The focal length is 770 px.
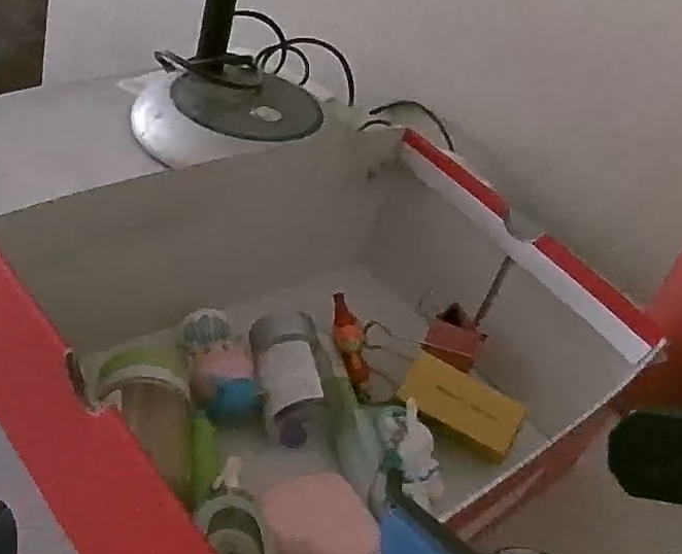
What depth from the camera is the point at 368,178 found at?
0.474m

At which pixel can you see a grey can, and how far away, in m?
(286, 366), 0.378 m

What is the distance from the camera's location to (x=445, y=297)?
47.6 cm

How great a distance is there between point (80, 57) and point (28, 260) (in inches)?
33.30

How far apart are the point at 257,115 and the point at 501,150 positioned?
0.248 meters

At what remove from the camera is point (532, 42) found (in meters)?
0.655

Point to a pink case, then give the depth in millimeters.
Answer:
[312, 535], 325 millimeters

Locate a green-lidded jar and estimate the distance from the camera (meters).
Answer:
(152, 407), 0.334 meters

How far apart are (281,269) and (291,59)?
16.80 inches

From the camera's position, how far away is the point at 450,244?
0.463m

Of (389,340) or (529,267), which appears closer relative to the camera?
(529,267)

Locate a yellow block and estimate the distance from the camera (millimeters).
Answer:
(462, 407), 399 millimeters

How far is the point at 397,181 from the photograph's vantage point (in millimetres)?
482

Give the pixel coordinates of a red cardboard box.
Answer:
[106, 469]

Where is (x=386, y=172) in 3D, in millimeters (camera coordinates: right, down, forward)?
(29, -65, 481)

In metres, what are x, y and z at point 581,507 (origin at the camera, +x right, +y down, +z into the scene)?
(0.142, 0.128, 0.417)

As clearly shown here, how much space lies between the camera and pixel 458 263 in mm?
463

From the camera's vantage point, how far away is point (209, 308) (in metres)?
0.410

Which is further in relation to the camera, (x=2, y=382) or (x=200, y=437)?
(x=200, y=437)

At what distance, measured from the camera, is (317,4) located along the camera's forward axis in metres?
0.784

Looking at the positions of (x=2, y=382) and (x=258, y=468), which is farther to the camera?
(x=258, y=468)

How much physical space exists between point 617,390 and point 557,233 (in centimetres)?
38.6
